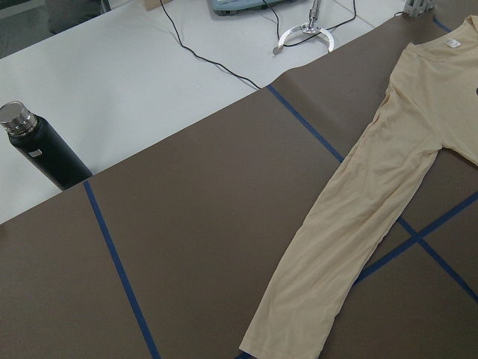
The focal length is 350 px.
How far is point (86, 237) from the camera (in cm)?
57.6
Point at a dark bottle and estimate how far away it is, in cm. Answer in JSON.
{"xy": [32, 134], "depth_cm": 60.0}
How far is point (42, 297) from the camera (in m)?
0.530
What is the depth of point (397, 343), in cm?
44.3
